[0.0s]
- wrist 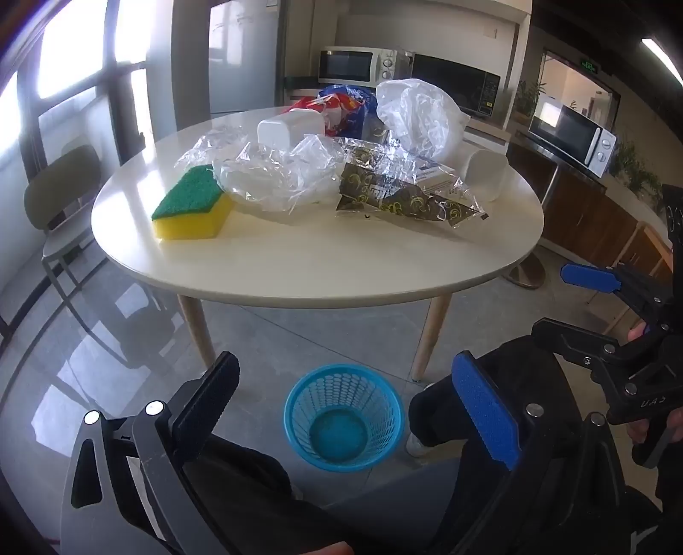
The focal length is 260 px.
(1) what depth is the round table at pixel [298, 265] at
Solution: 15.7 centimeters
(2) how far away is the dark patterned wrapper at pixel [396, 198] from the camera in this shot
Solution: 18.3 centimeters
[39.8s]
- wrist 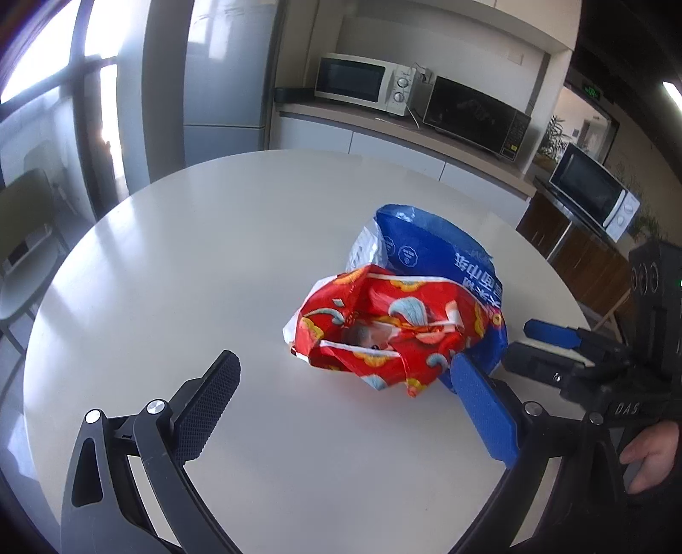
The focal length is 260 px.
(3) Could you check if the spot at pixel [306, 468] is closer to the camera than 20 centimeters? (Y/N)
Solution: Y
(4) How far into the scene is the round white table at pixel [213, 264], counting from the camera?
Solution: 23.7 centimeters
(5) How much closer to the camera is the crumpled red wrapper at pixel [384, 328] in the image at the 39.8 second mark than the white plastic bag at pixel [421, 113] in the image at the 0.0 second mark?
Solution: 5.6 centimeters
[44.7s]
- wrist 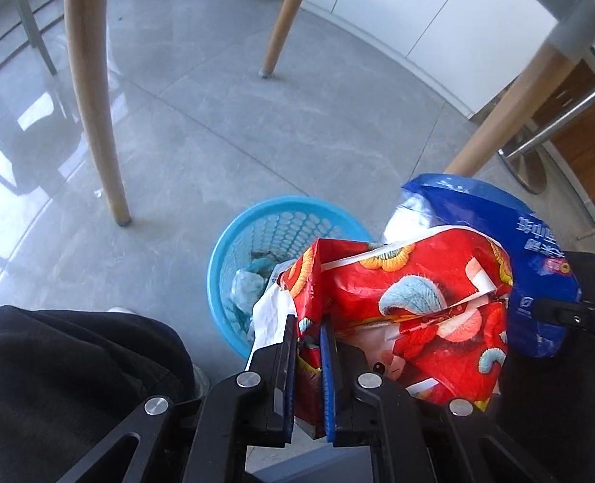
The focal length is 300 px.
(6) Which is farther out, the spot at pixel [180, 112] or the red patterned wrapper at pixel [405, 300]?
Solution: the spot at pixel [180, 112]
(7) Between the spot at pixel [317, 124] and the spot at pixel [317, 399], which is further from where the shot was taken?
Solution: the spot at pixel [317, 124]
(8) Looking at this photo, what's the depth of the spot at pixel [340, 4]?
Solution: 94.2 centimeters
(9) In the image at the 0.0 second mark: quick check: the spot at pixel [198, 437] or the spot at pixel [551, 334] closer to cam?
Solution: the spot at pixel [198, 437]
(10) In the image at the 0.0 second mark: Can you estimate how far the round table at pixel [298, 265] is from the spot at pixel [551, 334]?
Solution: 15.1 centimeters
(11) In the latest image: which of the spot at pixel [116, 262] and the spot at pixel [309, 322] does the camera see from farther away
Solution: the spot at pixel [116, 262]
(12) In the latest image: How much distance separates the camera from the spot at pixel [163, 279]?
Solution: 60.2 centimeters
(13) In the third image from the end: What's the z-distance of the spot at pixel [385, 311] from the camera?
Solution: 104.8 centimeters
